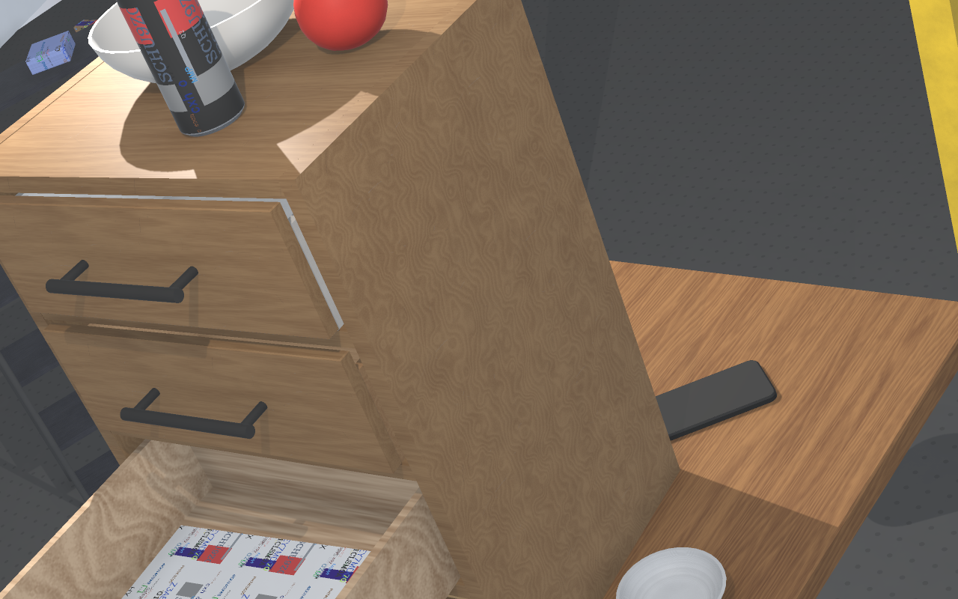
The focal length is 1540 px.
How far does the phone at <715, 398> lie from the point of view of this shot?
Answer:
156 centimetres
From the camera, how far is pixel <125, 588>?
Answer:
139 centimetres
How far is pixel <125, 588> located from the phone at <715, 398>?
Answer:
61 centimetres
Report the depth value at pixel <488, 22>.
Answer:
120 centimetres
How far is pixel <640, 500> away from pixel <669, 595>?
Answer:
11 centimetres
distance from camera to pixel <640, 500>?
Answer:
144 centimetres
